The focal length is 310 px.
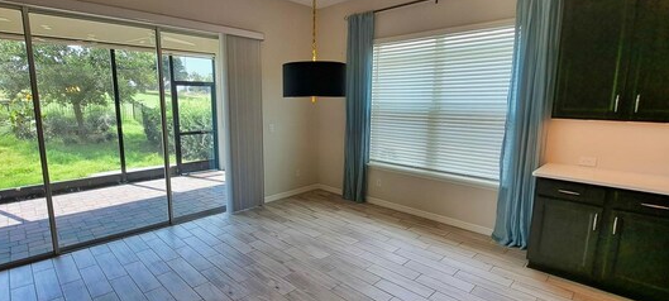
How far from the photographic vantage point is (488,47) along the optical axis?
357cm

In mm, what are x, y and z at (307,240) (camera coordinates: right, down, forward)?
(-321, 1036, 3564)

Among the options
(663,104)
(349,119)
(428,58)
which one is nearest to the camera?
(663,104)

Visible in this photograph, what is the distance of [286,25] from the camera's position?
15.4ft

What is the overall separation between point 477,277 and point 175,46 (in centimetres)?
476

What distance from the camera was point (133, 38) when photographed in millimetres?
3797

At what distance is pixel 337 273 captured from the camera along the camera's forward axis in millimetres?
2900

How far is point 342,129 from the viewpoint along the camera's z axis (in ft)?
16.7

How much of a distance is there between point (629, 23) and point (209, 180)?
563 centimetres

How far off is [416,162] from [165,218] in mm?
3420

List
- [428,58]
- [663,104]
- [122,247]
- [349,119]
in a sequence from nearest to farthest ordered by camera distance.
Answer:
[663,104] → [122,247] → [428,58] → [349,119]

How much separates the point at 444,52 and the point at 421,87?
1.62ft

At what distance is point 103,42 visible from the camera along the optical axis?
3.83 meters

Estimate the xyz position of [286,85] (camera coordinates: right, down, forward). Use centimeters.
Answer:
(-39, -51, 244)

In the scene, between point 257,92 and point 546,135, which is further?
point 257,92

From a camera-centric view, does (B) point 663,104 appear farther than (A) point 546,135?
No

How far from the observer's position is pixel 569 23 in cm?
288

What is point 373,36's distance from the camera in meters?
4.42

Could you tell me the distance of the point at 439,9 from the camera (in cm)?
387

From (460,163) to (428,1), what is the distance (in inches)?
79.8

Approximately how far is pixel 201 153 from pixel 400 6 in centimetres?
407

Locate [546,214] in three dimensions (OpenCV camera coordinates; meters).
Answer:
(1.88, 0.57, 2.97)
